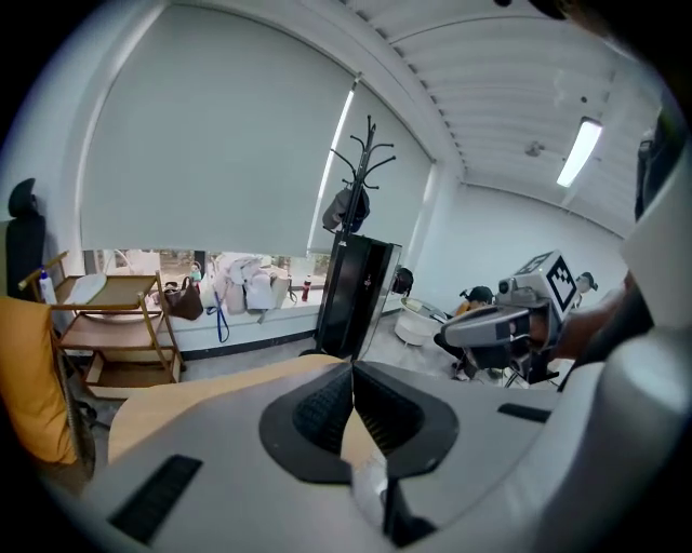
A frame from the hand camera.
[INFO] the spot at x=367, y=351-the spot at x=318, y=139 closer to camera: The spot at x=318, y=139.
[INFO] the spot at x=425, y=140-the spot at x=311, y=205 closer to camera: The spot at x=311, y=205.
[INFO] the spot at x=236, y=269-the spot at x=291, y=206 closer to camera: The spot at x=236, y=269.
